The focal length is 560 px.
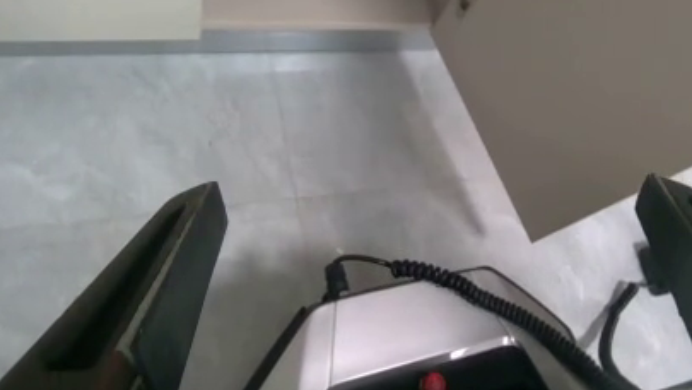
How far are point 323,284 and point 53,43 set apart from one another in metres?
0.513

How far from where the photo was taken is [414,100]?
1024mm

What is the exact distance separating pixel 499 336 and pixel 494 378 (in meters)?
0.050

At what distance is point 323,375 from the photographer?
0.563m

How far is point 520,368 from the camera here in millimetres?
641

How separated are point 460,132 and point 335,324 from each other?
1.821 feet

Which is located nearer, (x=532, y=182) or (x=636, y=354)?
(x=532, y=182)

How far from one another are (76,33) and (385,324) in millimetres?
549

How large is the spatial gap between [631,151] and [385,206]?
1.385ft

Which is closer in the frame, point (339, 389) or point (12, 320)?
point (339, 389)

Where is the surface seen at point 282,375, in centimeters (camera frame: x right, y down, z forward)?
(-6.3, 18.5, 57.1)

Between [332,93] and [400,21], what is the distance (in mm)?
171

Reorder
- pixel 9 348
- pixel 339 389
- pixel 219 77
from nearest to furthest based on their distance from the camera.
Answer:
pixel 339 389, pixel 9 348, pixel 219 77

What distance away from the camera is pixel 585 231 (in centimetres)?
103.0

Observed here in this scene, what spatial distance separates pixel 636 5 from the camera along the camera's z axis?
55.5 cm

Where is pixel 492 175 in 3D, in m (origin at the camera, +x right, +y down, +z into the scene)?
(0.272, -0.036, 1.015)

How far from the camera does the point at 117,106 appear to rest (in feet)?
2.833

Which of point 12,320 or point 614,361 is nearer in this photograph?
point 12,320

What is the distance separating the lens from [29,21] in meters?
0.730

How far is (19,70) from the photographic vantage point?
0.836m

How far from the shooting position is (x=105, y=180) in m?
0.824

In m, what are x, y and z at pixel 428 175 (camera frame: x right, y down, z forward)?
(0.146, -0.034, 0.979)

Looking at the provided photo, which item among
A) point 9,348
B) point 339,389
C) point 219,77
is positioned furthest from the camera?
point 219,77
